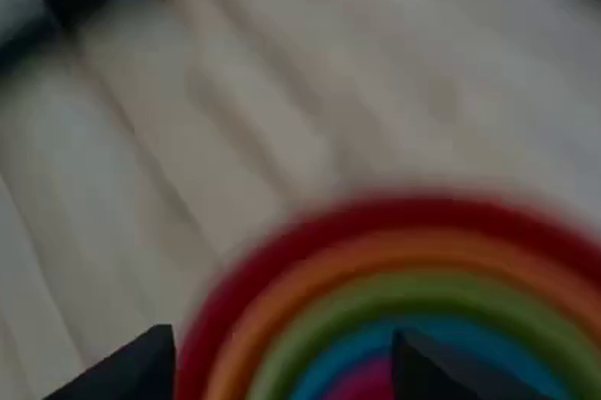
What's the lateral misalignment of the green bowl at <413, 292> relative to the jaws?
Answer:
Right 82 mm.
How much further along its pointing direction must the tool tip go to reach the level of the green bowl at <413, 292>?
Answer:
143 mm.
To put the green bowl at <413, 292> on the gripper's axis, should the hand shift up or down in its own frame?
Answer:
Down.
